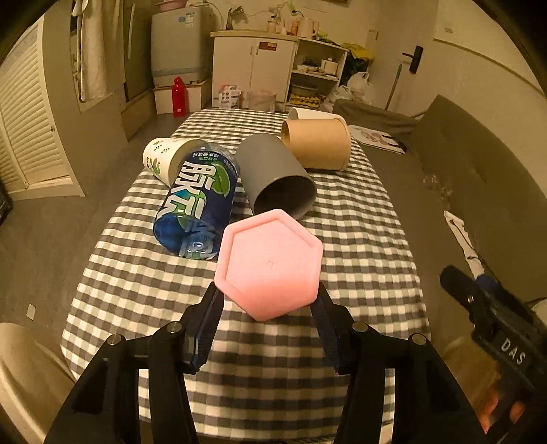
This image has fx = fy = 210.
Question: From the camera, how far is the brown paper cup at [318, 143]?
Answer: 25.9 centimetres

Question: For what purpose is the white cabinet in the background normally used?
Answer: Storing household items.

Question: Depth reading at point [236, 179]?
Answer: 21.6 centimetres

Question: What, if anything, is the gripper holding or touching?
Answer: The gripper appears to be holding a pink object with a hexagonal face.

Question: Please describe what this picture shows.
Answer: The picture shows a black gripper with a pink object at its fingertips above a checkered tablecloth, on which several cup-like items and a blue container lie, with a room and cabinets in the background.

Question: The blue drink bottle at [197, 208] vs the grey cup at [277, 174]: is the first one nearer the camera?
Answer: Yes

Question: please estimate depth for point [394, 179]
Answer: 72.8 centimetres

